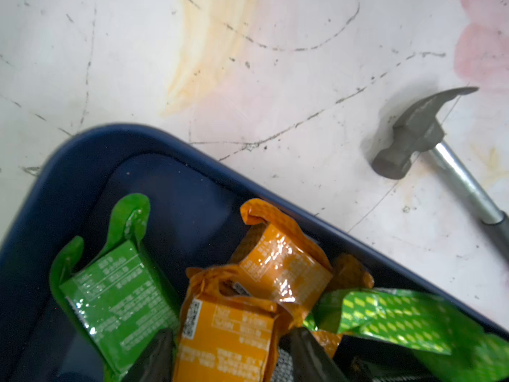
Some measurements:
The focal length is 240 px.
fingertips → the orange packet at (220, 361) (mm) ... 14
